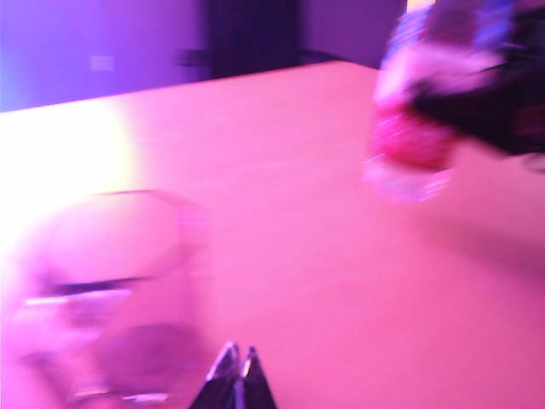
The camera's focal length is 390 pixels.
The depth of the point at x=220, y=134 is 561 mm.
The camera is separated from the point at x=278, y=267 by 329 mm.
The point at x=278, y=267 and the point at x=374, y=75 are 671 mm apart.
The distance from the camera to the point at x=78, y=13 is 1548 mm.
